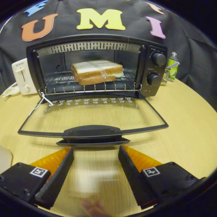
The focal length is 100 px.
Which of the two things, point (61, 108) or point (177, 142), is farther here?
point (61, 108)

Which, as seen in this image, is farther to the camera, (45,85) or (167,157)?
(45,85)

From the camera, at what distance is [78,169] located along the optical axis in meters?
0.12

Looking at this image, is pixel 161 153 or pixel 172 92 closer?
pixel 161 153

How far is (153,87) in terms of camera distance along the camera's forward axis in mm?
243

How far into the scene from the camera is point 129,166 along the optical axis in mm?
91

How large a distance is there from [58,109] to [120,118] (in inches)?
5.91

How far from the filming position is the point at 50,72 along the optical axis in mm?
232

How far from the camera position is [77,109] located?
0.744ft

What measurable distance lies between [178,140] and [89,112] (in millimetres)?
219

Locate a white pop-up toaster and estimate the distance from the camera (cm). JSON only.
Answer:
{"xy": [22, 77], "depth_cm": 21.2}

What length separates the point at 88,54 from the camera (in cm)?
34.2

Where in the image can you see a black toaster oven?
(94, 64)

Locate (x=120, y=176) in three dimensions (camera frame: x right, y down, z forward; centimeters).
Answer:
(2.2, 11.4, 11.2)

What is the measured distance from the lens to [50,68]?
234 millimetres

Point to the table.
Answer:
(188, 126)

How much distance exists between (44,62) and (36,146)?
223 mm

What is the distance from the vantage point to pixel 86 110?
0.739 ft

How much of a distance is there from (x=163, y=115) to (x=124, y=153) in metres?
0.18

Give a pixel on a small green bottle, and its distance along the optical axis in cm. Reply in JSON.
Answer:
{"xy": [174, 69], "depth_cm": 39.2}

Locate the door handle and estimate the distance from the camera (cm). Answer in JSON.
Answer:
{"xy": [92, 134], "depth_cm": 12.2}

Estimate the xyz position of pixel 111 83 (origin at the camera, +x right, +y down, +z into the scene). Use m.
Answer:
(0.008, -0.073, 0.241)
